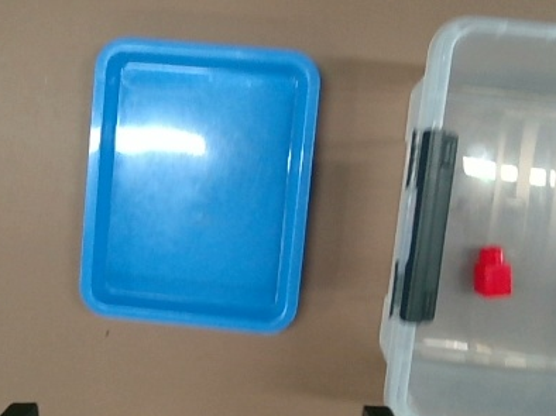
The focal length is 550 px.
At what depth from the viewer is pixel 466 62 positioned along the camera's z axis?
1.919 feet

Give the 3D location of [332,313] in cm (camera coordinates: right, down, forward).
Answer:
(6.6, 13.2, 68.0)

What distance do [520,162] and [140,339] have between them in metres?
0.51

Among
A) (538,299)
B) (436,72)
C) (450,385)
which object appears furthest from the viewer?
(538,299)

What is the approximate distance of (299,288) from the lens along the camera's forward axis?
0.68 m

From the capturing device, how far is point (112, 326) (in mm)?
671

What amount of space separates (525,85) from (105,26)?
0.50 meters

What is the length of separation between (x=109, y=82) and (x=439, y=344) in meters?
0.51

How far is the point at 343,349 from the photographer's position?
682 millimetres

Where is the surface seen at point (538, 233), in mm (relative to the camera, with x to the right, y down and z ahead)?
(313, 32, 682)

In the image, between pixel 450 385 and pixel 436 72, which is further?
pixel 450 385

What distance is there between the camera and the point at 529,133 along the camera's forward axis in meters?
0.68

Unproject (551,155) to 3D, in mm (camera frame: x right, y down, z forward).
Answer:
(324, -61, 679)

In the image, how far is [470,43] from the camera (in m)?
0.53

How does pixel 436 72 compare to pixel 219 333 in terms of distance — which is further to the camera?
pixel 219 333

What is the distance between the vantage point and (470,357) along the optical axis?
0.69m

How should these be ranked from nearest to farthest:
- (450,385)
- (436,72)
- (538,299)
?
(436,72), (450,385), (538,299)

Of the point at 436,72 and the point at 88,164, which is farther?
the point at 88,164

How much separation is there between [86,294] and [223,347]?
0.595ft

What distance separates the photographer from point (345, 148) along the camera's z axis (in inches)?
26.51

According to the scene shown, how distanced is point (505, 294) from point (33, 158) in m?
0.59

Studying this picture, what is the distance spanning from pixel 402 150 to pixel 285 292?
22.2cm

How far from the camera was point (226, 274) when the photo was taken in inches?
26.55
